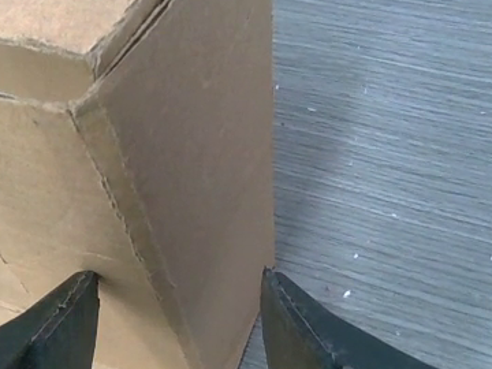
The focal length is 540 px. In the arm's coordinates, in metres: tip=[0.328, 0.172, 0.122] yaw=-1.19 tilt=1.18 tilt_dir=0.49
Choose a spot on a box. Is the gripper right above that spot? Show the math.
Box: pixel (51, 45)
Spot straight below the gripper: (174, 279)
Gap right in the picture ~ 0.008 m, ignoring height (the point only appears left of the landing spot because of the viewpoint)
Gap up in the picture ~ 0.016 m
Picture right, in the arm's axes = (cos(yaw), sin(yaw)) = (cos(-1.19), sin(-1.19)) = (0.372, -0.928)
Picture up, in the arm's axes = (-sin(yaw), cos(yaw)) = (0.928, 0.372)
Move = gap right * picture right + gap up * picture up = 0.008 * (0.372, -0.928) + 0.016 * (0.928, 0.372) = (0.018, -0.001) m
New position = tip + move = (0.328, 0.172) + (0.018, -0.001) = (0.346, 0.171) m
Length of the move = sqrt(0.018**2 + (-0.001)**2) = 0.018 m
Lined up (within 0.02 m)? 0.018 < 0.02, so yes
